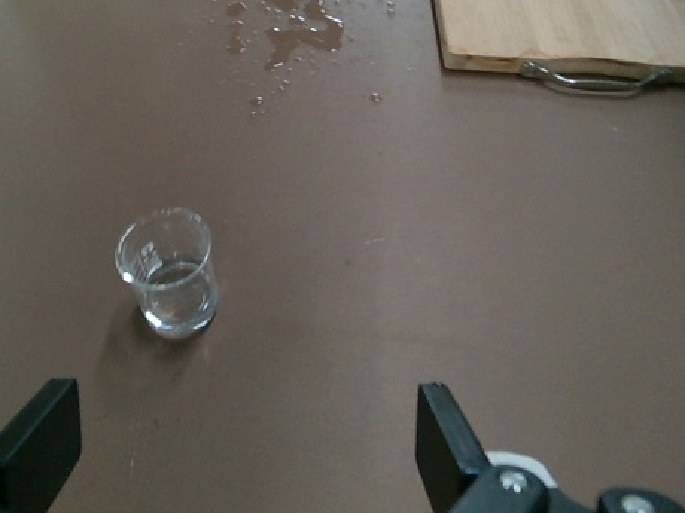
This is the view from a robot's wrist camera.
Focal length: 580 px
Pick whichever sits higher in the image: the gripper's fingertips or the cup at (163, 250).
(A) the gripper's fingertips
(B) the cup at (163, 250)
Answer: B
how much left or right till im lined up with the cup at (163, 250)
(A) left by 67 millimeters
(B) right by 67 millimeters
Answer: A
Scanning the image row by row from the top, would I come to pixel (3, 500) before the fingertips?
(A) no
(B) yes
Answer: A
